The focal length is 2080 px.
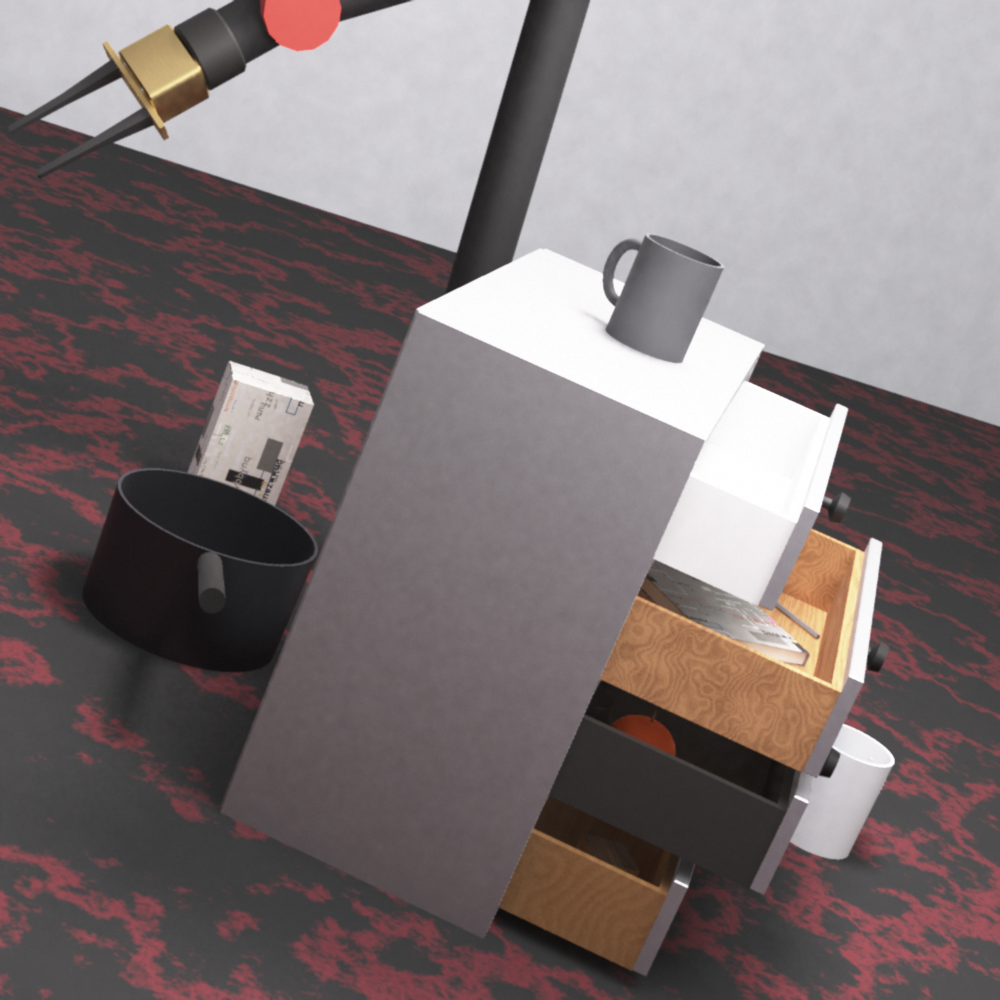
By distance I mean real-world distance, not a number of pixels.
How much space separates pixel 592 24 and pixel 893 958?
2.74 metres

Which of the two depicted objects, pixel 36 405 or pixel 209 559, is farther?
pixel 36 405

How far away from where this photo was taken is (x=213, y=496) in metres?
2.07

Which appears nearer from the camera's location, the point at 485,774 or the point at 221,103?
the point at 485,774

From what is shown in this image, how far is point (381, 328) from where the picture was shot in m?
3.47

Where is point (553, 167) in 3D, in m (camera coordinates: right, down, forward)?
(0.113, -0.700, 4.374)

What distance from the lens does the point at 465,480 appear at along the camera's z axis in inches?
62.17

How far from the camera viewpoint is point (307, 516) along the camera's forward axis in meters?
2.44

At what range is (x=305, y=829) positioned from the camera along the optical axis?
5.472 feet

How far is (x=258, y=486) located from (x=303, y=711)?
2.285ft

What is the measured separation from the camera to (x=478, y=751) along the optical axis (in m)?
1.62

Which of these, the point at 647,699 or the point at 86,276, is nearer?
the point at 647,699

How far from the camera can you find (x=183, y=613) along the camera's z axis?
1.90 meters

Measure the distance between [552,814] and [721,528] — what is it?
0.42 metres

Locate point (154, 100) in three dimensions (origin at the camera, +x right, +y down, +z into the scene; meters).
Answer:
(-0.324, -0.374, 1.947)

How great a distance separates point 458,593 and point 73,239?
1.81 metres

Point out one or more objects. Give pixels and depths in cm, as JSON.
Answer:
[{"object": "pot", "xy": [167, 568], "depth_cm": 188.9}, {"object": "mug", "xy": [660, 295], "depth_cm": 173.7}]

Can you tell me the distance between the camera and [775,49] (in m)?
4.43
